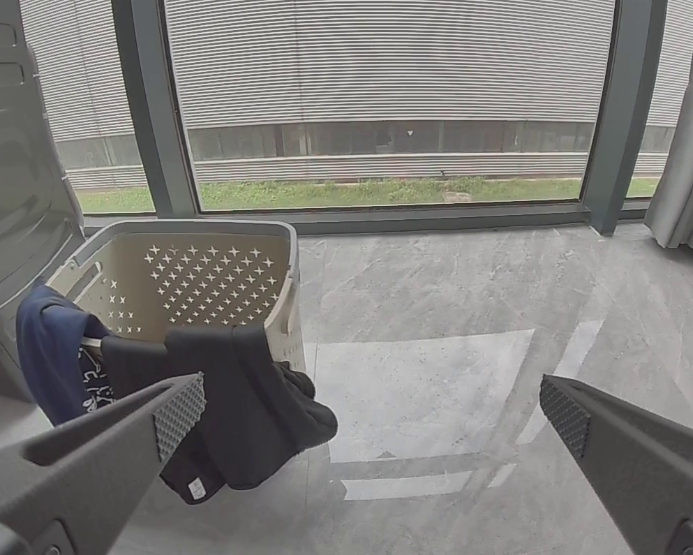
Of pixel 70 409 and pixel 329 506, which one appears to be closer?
pixel 70 409

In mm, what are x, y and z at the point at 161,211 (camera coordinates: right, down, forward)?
(-580, -186, 1059)

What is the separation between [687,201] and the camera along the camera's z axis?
2.823 feet

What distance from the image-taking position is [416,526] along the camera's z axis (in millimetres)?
532

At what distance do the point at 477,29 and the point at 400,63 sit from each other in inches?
9.98

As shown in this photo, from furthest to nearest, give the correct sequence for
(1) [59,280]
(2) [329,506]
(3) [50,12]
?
(3) [50,12] > (2) [329,506] > (1) [59,280]

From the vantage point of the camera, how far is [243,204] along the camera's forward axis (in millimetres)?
1224

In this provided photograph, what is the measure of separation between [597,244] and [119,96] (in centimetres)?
164.3

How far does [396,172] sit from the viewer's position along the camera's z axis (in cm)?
114.9

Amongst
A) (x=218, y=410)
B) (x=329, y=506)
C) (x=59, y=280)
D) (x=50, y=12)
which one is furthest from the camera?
(x=50, y=12)

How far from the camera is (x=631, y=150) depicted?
91.0cm

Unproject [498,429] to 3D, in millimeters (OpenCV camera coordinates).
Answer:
(279, 295, 648)

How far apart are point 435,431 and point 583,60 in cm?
115.0

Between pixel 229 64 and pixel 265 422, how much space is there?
957 mm

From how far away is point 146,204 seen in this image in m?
1.206

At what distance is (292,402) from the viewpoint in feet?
1.409

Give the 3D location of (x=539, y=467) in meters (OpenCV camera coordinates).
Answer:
(0.330, 0.350, 0.580)

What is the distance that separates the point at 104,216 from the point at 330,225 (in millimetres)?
875

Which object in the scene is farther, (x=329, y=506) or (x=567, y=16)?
(x=567, y=16)

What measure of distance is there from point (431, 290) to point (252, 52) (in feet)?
2.767

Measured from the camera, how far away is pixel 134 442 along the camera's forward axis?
0.080 meters

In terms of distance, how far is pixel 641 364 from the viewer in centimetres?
70.0

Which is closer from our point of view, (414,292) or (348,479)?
(348,479)
